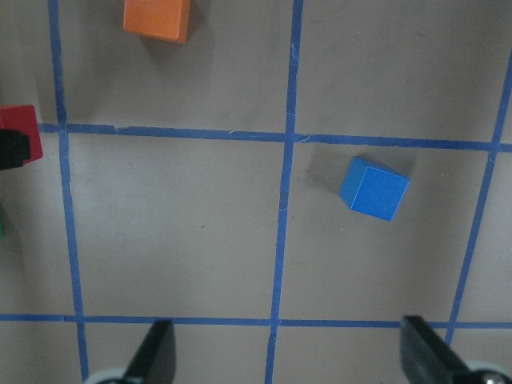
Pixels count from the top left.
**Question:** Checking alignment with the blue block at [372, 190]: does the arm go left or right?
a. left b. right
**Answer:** b

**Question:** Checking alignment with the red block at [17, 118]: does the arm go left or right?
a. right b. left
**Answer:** b

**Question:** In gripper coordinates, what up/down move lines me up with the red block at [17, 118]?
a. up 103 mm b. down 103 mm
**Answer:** a

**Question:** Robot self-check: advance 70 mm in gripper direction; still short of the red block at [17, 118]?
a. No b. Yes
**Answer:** b

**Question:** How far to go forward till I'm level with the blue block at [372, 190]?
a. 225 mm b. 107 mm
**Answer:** a

